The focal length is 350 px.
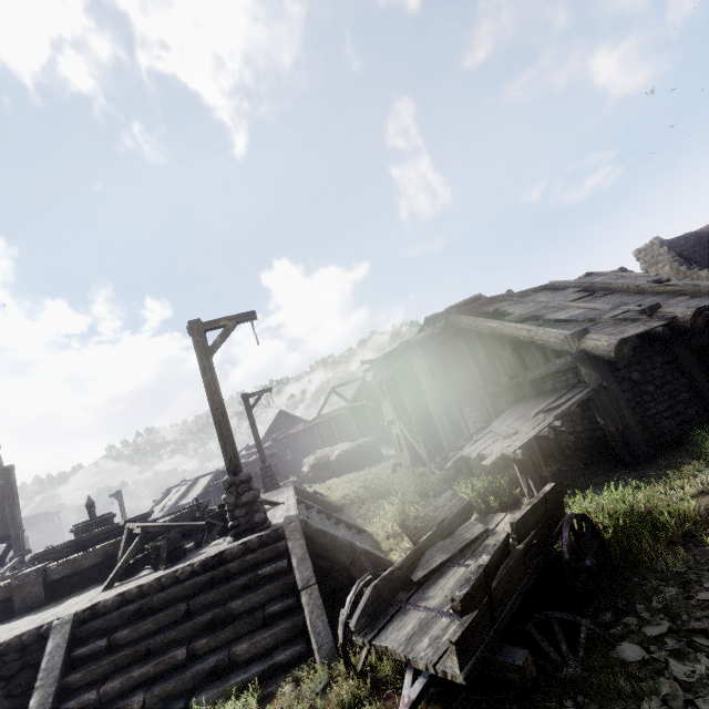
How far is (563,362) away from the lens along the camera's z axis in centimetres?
951

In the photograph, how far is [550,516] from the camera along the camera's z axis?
464 centimetres

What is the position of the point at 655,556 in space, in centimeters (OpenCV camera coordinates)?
(384, 258, 452)

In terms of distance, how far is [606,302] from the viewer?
11453mm

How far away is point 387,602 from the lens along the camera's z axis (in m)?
4.40

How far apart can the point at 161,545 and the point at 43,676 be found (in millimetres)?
2301

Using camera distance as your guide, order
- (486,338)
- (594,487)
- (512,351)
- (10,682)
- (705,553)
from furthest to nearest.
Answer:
(486,338)
(512,351)
(594,487)
(10,682)
(705,553)

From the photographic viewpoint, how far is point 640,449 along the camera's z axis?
316 inches

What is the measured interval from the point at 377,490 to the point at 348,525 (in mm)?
3968

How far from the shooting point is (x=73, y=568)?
8.16 metres

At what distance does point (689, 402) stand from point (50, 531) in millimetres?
81915

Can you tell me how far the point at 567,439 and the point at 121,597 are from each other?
10.9 meters

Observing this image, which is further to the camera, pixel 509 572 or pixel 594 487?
pixel 594 487

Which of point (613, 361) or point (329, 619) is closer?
point (329, 619)

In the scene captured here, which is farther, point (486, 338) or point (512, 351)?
point (486, 338)

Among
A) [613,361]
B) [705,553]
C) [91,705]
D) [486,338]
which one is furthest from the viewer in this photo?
[486,338]

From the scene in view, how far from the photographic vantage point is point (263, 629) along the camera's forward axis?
17.4 feet

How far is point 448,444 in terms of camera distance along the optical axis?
1261 centimetres

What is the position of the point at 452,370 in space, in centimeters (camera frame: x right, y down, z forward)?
(424, 70, 1534)

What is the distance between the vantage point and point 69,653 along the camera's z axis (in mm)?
5246

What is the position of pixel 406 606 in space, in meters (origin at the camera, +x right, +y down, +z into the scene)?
(0.61, 3.00, 4.23)

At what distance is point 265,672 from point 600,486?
7.01m

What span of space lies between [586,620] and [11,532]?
20.0m
